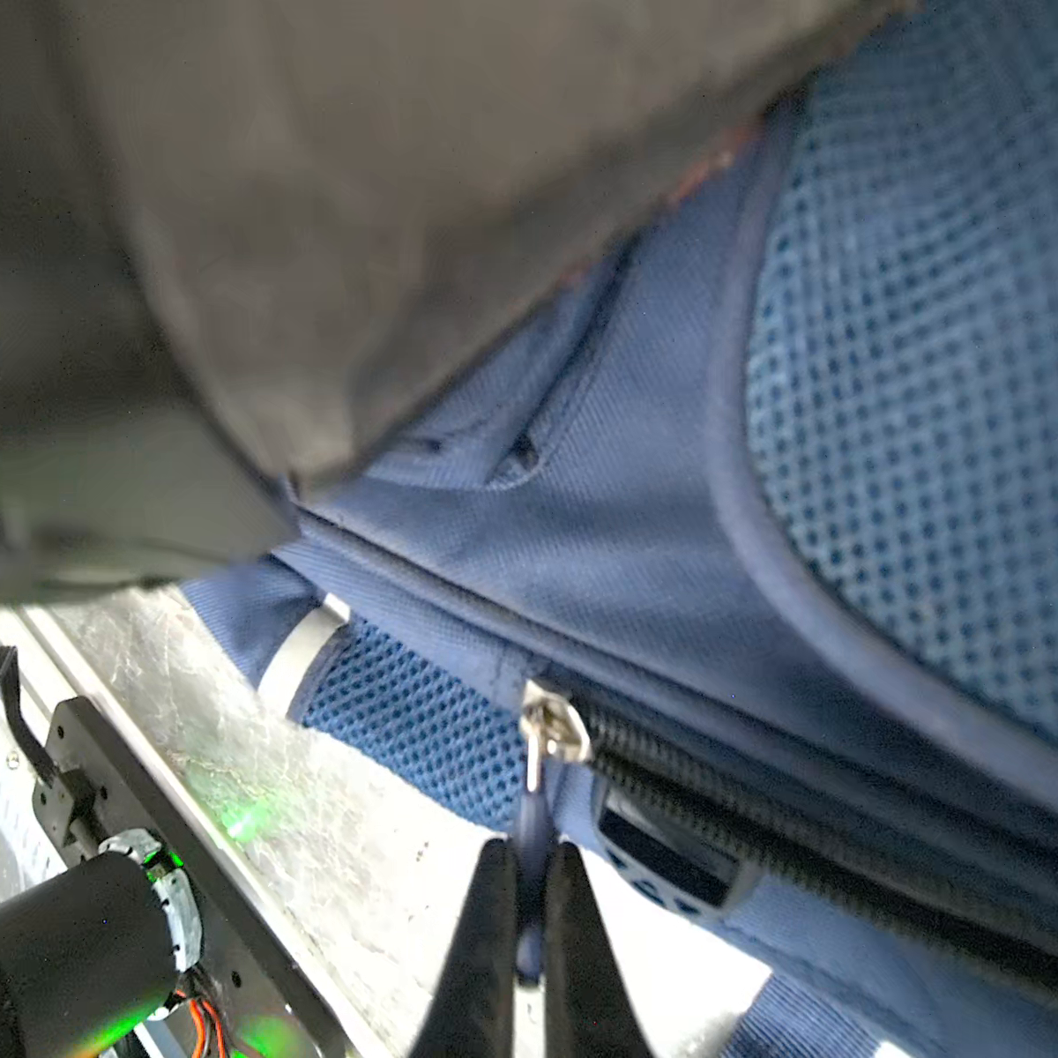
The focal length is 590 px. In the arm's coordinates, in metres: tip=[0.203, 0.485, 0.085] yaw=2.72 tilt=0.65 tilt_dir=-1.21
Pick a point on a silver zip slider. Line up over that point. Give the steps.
Silver zip slider: at (552, 725)
Going straight down, the gripper lands at: (525, 867)
Gap right in the image ≈ 0.002 m
Gap up in the image ≈ 0.020 m
Image right, in the arm's axes = (cos(yaw), sin(yaw)) = (cos(2.72), sin(2.72)) = (-0.912, 0.409)
Image up, in the arm's axes = (-sin(yaw), cos(yaw)) = (-0.409, -0.912)
Move = gap right × image right + gap up × image up = 0.002 × (-0.912, 0.409) + 0.020 × (-0.409, -0.912) = (-0.010, -0.017) m
Goal = tip + move = (0.203, 0.485) + (-0.010, -0.017) = (0.193, 0.468) m
Distance to move = √((-0.010)² + (-0.017)²) = 0.01972 m
Lined up already (within 0.02 m)? 0.01972 < 0.02, so yes
